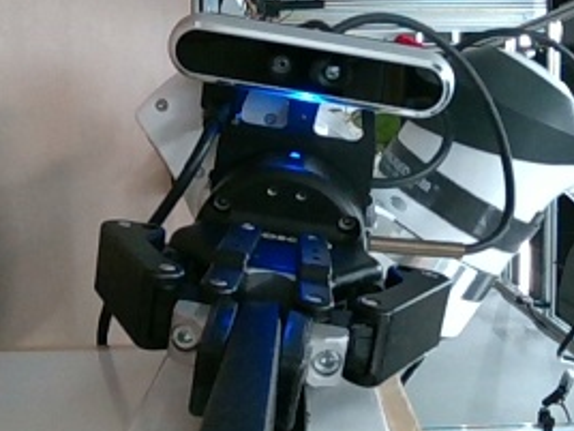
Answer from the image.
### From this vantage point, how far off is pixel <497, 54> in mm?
Estimated at 507 millimetres.

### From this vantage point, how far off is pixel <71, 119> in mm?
Estimated at 631 millimetres.

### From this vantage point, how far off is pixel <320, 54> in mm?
Estimated at 297 millimetres.

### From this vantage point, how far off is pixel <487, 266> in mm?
Estimated at 504 millimetres.

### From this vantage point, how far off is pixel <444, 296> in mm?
Estimated at 286 millimetres.

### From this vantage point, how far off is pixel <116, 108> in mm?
Estimated at 791 millimetres.

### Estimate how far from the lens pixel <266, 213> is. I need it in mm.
The depth is 295 millimetres.

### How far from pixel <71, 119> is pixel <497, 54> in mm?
I'd say 320 millimetres.

